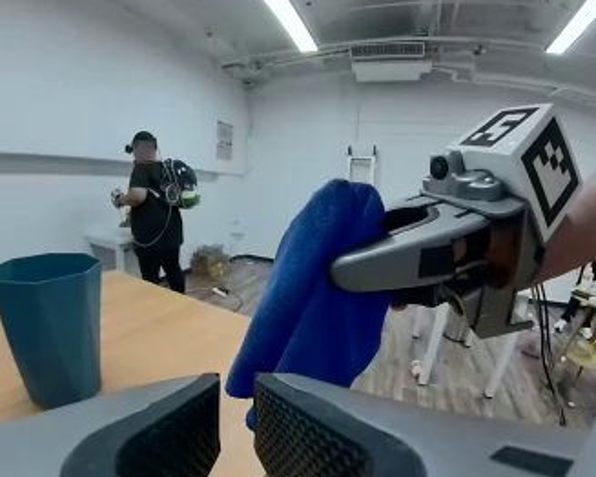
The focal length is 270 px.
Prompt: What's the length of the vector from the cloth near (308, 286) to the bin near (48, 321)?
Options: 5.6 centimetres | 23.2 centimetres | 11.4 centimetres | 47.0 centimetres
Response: 47.0 centimetres

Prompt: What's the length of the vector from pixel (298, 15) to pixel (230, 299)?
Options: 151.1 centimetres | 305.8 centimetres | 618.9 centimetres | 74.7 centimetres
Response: 305.8 centimetres

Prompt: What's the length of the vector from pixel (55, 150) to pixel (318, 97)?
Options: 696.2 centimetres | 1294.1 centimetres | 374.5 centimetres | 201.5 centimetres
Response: 374.5 centimetres

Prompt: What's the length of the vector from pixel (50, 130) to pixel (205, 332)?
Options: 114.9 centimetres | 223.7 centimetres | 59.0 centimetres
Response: 223.7 centimetres

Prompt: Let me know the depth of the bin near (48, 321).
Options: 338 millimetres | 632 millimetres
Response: 338 millimetres

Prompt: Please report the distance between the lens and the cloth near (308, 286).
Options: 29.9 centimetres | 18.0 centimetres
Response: 18.0 centimetres

